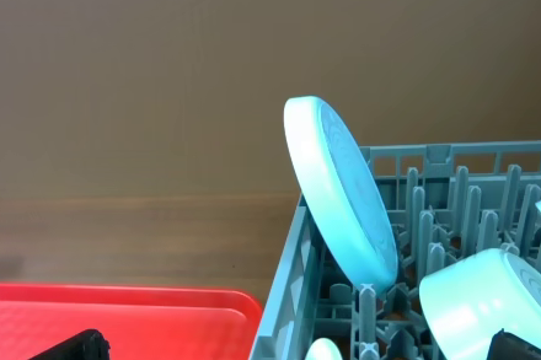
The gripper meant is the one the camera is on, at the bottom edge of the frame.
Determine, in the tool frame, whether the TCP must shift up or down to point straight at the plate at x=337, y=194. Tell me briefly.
Shift down.
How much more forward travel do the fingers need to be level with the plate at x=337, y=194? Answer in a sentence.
The approach depth from the fingertips to the plate is about 17.3 centimetres.
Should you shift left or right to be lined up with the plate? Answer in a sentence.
Compared with the jaws, the plate is off to the right.
